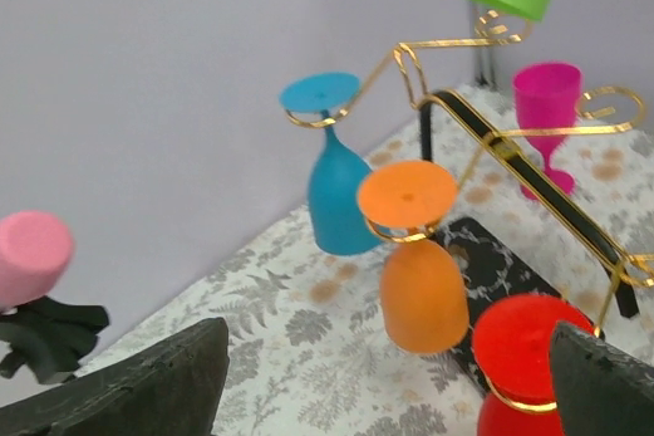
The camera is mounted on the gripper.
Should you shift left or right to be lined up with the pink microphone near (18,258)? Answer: left
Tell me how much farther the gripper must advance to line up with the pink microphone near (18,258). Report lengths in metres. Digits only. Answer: 0.094
